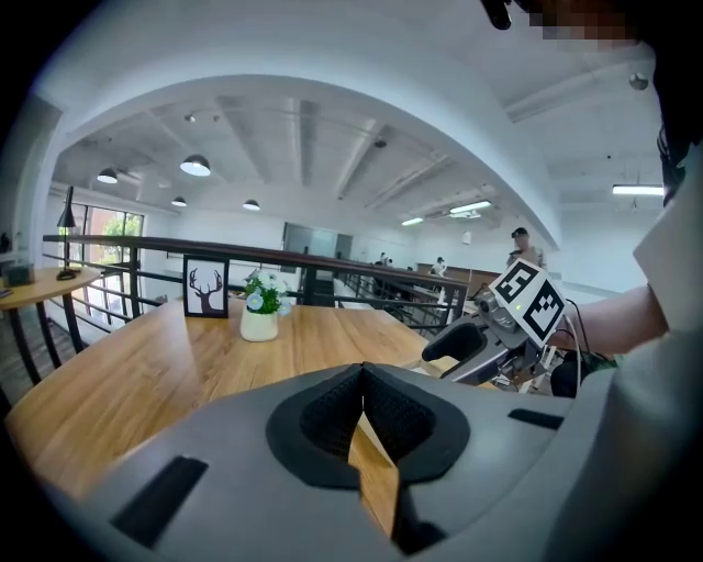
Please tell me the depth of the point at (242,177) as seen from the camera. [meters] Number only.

4.5

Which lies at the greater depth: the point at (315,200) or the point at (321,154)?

point at (315,200)

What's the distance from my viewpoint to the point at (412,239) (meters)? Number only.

6.2

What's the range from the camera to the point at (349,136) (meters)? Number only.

2.9

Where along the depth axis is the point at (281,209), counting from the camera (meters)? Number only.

5.2

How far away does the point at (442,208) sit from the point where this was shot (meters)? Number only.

4.5

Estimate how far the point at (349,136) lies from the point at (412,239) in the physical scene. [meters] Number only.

4.3

